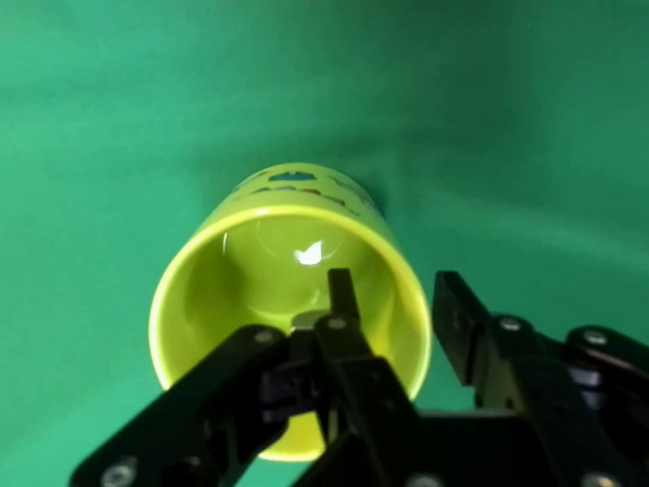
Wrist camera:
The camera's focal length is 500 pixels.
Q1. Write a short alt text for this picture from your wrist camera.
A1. A black robot gripper closing in on the rim of a yellow cup.

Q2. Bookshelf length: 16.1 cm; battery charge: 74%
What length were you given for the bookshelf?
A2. The bookshelf's length was given as 16.1 cm.

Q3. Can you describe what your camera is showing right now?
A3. A shiny yellow cup with a printed pattern on its outside sits on a green surface, with one finger of my black gripper reaching over its opening and the other beside it.

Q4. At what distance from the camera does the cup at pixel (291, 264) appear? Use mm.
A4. Approximately 239 mm.

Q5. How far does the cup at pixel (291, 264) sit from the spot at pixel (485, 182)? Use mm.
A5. Approximately 98 mm.

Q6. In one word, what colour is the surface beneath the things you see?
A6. Green

